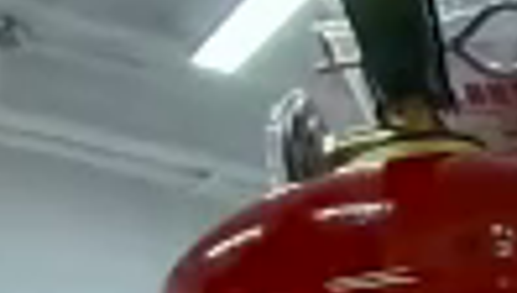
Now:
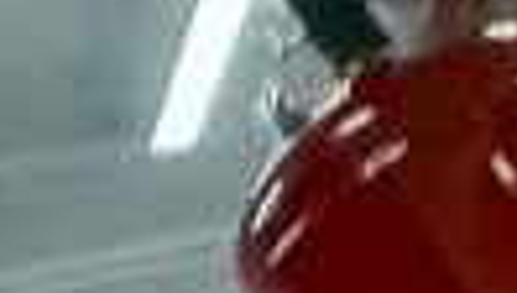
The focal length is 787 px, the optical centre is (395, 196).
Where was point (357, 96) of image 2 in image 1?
[381, 180]
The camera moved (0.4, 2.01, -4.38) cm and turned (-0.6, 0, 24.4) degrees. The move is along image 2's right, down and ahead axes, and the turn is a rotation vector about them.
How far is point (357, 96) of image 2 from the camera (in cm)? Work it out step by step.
Match in image 1: (381, 180)
Lens distortion: small
Without the rotation = (381, 180) rotated by (0.6, 0, -24.4) degrees = (374, 179)
Parallax in y = 179 - 96 = 83 px
Pixels from centre = 179 - 196 = -17 px
Depth = (focal length * move down - pixels from centre * move ahead) / parallax = (787 * 2.01 - (-17) * (-4.38)) / 83 = (1581.87 - 74.46) / 83 = 1507.41 / 83 = 18.2 cm
